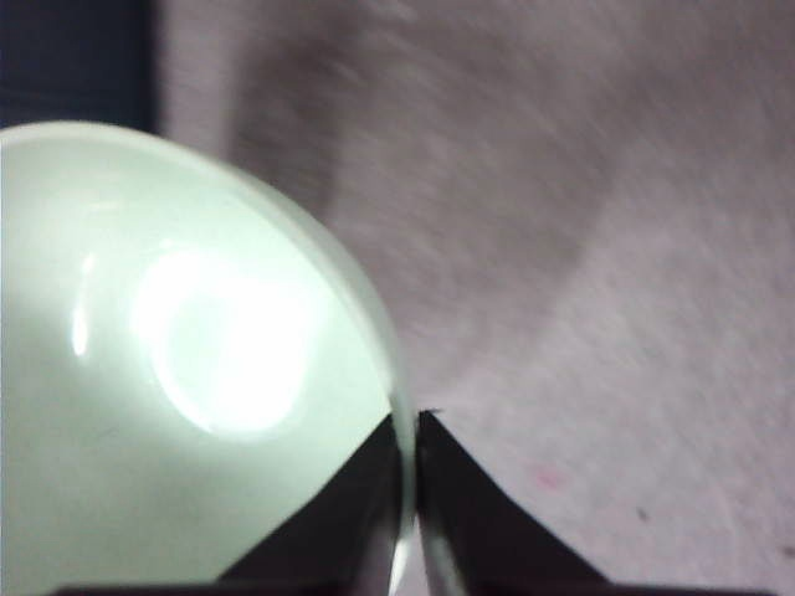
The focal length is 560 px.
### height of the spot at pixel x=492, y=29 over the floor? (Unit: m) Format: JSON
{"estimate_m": 0.000}

